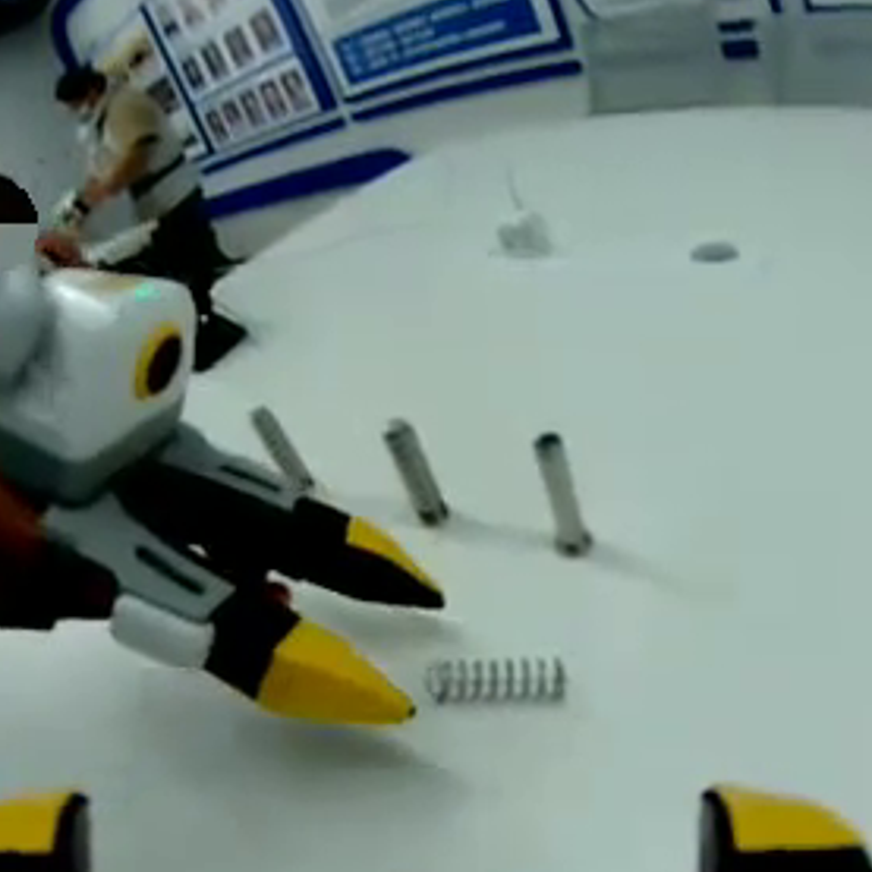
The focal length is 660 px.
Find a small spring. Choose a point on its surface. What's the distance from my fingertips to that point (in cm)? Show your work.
Where the fingertips would meet: pixel (417, 793), depth ≈ 12.5 cm
Small spring: pixel (536, 678), depth ≈ 23.2 cm
Forward = object depth − fingertip depth = 23.2 − 12.5 = 10.7 cm
Right of the fingertips ≈ 4.7 cm
Down from the fingertips ≈ 0.7 cm
Total distance = √(forward² + right² + down²) = √(10.7² + 4.7² + 0.7²) = 11.7 cm
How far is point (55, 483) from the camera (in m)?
0.188
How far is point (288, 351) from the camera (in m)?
0.577
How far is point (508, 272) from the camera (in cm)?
53.6
